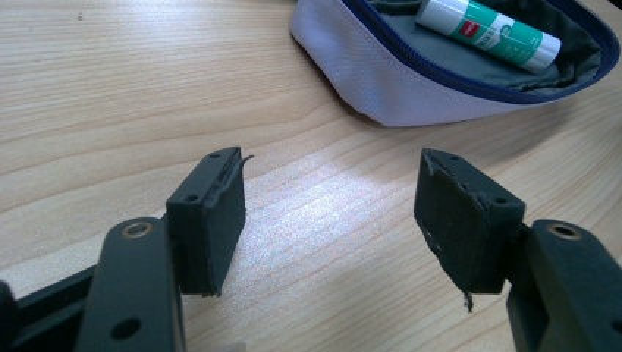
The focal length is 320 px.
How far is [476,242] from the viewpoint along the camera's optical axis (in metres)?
0.07

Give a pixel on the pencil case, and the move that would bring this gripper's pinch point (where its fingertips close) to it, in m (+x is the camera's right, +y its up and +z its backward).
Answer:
(411, 91), offset (0.039, 0.032, -0.031)

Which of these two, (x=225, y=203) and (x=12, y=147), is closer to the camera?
(x=225, y=203)

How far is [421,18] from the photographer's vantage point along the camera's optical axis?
8.50 inches

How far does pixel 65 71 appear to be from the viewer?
0.13 m

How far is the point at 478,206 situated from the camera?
73 mm

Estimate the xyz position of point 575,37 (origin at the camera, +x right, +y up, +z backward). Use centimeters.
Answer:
(20.0, 10.5, -23.9)

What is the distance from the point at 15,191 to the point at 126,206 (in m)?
0.03

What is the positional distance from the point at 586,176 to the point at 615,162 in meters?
0.04

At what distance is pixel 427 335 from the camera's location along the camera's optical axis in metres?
0.12

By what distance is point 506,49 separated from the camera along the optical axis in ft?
0.71

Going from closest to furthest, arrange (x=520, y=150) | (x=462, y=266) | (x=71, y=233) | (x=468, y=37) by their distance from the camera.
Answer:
(x=462, y=266), (x=71, y=233), (x=520, y=150), (x=468, y=37)

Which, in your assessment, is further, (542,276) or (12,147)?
(12,147)

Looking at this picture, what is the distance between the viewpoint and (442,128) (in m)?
0.18

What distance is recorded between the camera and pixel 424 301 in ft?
0.40

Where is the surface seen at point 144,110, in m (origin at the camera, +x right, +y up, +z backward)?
(-0.070, 0.027, -0.132)

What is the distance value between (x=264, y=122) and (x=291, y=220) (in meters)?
0.05

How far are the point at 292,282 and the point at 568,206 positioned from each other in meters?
0.17
